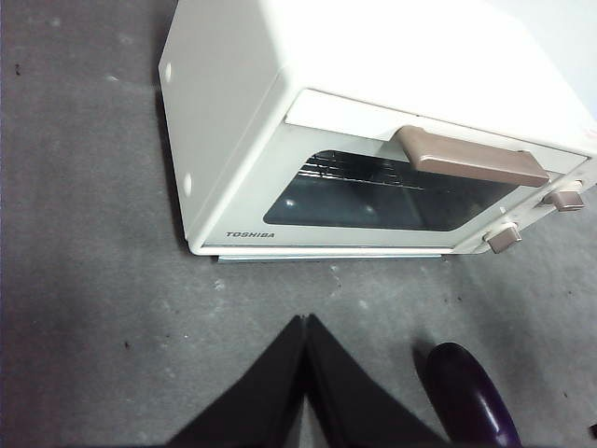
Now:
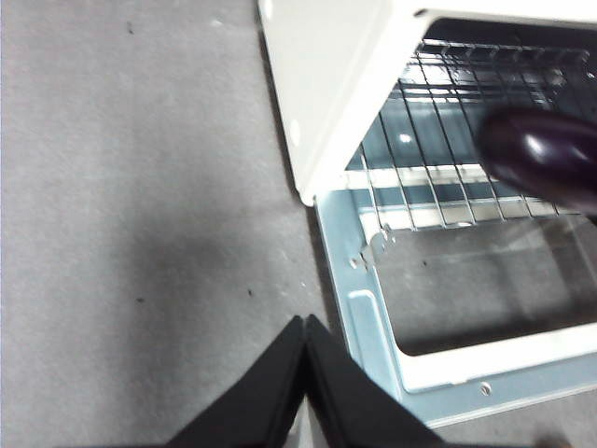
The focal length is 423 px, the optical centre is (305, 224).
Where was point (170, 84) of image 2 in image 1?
[56, 129]
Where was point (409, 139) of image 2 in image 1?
[294, 203]
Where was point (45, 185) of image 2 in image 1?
out of view
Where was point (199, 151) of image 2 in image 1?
[82, 197]
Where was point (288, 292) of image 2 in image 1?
[169, 344]
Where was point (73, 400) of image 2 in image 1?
out of view
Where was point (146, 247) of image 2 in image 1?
[10, 294]
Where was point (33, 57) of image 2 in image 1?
out of view
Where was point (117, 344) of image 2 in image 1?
out of view
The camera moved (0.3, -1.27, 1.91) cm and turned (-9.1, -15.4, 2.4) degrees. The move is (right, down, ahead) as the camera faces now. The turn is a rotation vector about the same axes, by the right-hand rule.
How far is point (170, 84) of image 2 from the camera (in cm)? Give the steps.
In image 1: (56, 129)
Lens distortion: small
With the camera's turn undone = (56, 129) rotated by (9.1, 15.4, -2.4) degrees = (179, 78)
Disparity in x = 179 - 170 = 9 px, too small to triangulate
Depth: about 36.9 cm
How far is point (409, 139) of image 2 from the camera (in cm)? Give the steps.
In image 1: (294, 203)
Lens distortion: small
With the camera's turn undone = (294, 203) rotated by (9.1, 15.4, -2.4) degrees = (409, 130)
Disparity in y = 130 - 139 = -9 px, too small to triangulate
Depth: about 37.4 cm
